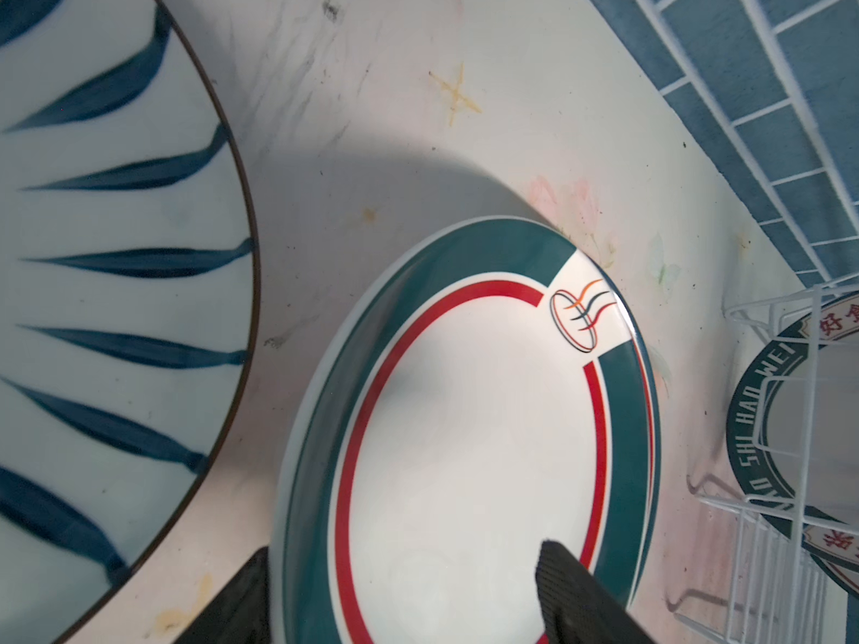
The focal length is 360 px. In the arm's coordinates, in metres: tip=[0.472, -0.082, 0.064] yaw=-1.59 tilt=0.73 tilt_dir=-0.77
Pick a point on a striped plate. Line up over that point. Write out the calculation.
Striped plate: pixel (70, 276)
Where the gripper would land: (342, 508)
Error right in the image ≈ -0.075 m
Error up in the image ≈ 0.070 m
Image right, in the arm's axes = (cos(yaw), sin(yaw)) = (cos(-1.59), sin(-1.59)) = (-0.019, -1.000)
Image up, in the arm's axes = (-sin(yaw), cos(yaw)) = (1.000, -0.019)
Move = error right × image right + error up × image up = -0.075 × (-0.019, -1.000) + 0.070 × (1.000, -0.019) = (0.071, 0.074) m
Target = tip + move = (0.472, -0.082) + (0.071, 0.074) = (0.543, -0.008) m
Length of the move = √(0.071² + 0.074²) = 0.103 m
Already lined up (within 0.02 m)? 0.103 ≥ 0.02, so no
